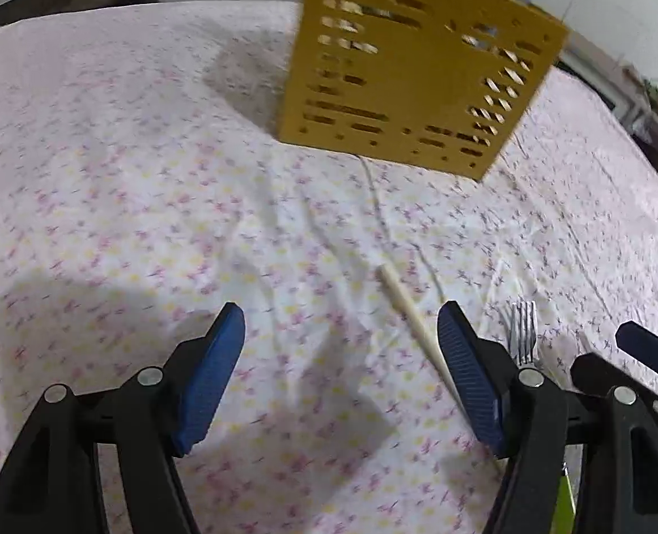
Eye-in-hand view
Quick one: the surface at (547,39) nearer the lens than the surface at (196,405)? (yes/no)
no
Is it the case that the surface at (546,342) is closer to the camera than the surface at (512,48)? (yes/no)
no
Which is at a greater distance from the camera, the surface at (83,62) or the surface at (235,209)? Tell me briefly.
I think the surface at (83,62).
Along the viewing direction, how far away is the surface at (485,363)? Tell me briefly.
It's about 8.5 centimetres away.
